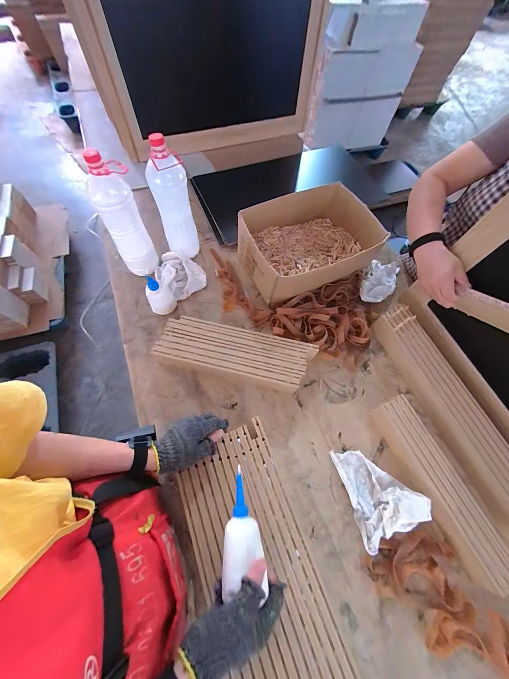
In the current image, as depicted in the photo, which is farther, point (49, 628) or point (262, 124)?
point (262, 124)

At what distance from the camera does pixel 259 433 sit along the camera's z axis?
509mm

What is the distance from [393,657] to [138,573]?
482 millimetres

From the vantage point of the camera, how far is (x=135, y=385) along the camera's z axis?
1.977 feet

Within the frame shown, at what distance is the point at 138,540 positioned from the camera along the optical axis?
1.091ft

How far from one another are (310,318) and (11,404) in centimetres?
58.6

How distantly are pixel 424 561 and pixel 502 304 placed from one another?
52.6 cm

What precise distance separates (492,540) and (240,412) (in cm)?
52.4

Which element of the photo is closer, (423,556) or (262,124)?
(423,556)

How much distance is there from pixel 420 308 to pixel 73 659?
824 mm

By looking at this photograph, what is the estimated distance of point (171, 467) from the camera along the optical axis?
0.426 metres

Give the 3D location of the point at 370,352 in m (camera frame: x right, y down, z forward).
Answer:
(0.321, 0.037, 0.676)

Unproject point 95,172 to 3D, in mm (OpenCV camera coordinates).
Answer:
(-316, -333, 487)

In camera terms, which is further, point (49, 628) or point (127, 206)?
point (127, 206)

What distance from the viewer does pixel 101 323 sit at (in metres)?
1.552

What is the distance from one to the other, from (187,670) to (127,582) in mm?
120

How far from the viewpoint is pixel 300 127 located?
1077 mm

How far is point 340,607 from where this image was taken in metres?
0.445

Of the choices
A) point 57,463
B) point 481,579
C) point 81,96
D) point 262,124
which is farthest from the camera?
point 81,96

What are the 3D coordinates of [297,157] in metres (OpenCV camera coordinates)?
(0.161, -0.684, 0.920)

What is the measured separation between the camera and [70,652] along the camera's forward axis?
0.577 feet

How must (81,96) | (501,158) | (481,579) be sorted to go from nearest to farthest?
(481,579)
(501,158)
(81,96)

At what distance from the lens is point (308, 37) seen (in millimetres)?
860
